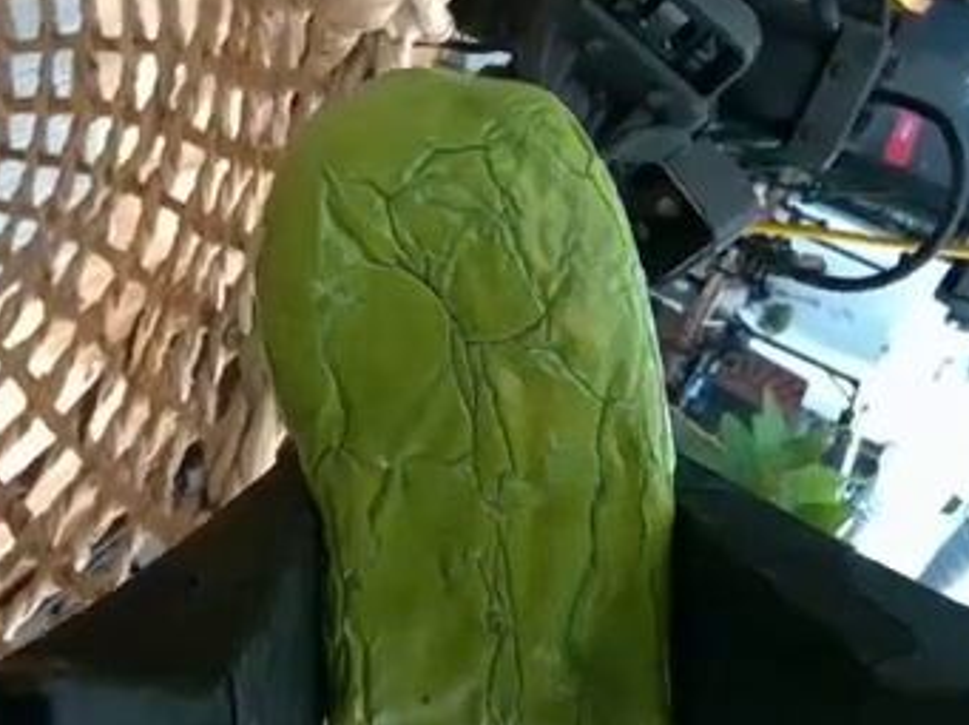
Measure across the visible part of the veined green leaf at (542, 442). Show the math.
Actual span ≈ 3.5 cm
Opposite edges: (307, 480), (669, 422)
Span in the image = √((669 - 307)² + (480 - 422)²) = 367 px
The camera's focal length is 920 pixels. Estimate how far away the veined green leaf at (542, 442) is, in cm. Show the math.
Depth = focal length × actual span / span in the image = 920 × 3.5 / 367 = 8.8 cm
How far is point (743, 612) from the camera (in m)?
0.08
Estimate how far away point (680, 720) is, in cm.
8.9
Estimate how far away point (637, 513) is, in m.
0.09
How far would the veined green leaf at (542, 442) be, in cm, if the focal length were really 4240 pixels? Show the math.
Depth = focal length × actual span / span in the image = 4240 × 3.5 / 367 = 40.4 cm
